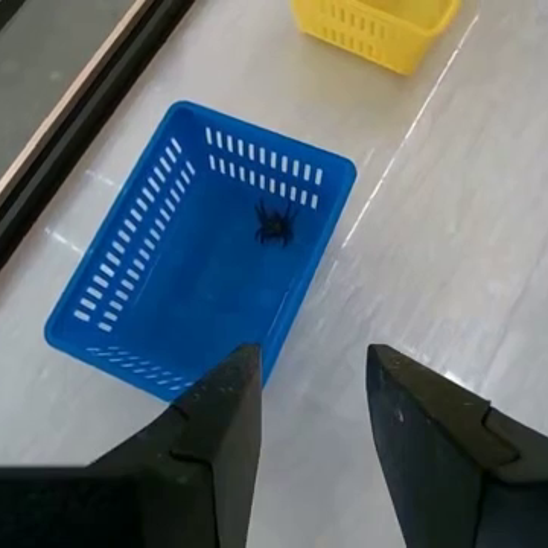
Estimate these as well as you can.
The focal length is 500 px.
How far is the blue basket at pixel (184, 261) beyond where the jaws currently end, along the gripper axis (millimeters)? 200 millimeters.
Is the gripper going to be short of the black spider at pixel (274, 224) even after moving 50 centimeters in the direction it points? No.
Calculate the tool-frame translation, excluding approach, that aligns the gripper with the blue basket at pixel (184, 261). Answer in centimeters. Left: 6.5 centimeters, then down: 4.0 centimeters.
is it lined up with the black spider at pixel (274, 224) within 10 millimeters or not No.
